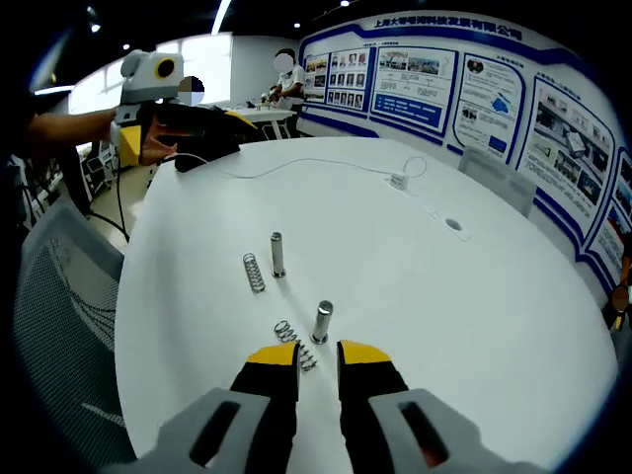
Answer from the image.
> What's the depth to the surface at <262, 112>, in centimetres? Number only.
190.4
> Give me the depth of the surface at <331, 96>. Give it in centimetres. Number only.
299.9
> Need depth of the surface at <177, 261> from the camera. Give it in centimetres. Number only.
23.7
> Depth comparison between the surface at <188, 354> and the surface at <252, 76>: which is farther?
surface at <252, 76>
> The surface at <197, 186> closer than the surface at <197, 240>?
no
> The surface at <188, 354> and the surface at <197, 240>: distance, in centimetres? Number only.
17.3
